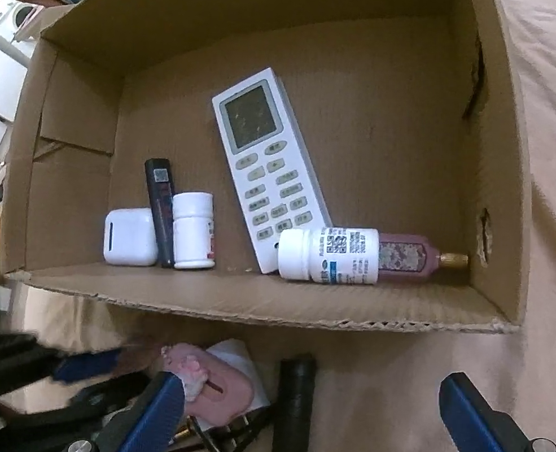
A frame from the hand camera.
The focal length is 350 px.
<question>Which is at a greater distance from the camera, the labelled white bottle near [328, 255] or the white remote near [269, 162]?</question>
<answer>The more distant is the white remote.</answer>
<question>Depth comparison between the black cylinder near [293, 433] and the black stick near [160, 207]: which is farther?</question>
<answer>The black stick is more distant.</answer>
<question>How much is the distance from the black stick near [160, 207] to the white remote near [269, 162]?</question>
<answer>Around 8.5 centimeters.</answer>
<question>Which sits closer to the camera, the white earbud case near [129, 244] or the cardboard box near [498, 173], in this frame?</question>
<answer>The cardboard box is nearer.</answer>
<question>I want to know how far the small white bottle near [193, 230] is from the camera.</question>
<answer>I'd estimate 20.8 centimeters.</answer>
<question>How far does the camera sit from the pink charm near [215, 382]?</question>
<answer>Roughly 15.4 centimeters from the viewpoint.</answer>
